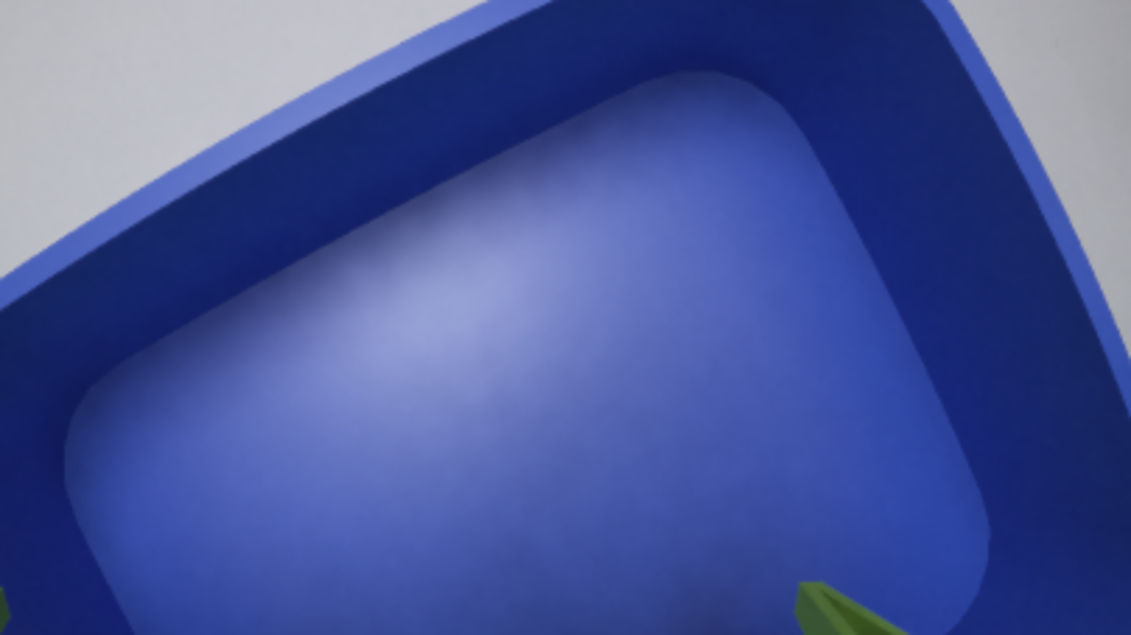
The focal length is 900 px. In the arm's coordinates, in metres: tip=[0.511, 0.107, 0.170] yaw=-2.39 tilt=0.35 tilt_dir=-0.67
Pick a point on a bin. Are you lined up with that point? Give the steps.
Bin: pixel (533, 496)
Going straight down, the gripper lands at: (446, 512)
Gap right in the picture: about 0.018 m
Gap up in the picture: about 0.003 m
Picture right, in the arm's axes = (cos(yaw), sin(yaw)) = (cos(-2.39), sin(-2.39)) = (-0.731, -0.683)
Picture up, in the arm's axes = (-sin(yaw), cos(yaw)) = (0.683, -0.731)
Move = gap right * picture right + gap up * picture up = 0.018 * (-0.731, -0.683) + 0.003 * (0.683, -0.731) = (-0.011, -0.014) m
Target = tip + move = (0.511, 0.107) + (-0.011, -0.014) = (0.500, 0.093) m
Distance to move = sqrt((-0.011)^2 + (-0.014)^2) = 0.018 m
Lined up (within 0.02 m)? 0.018 < 0.02, so yes
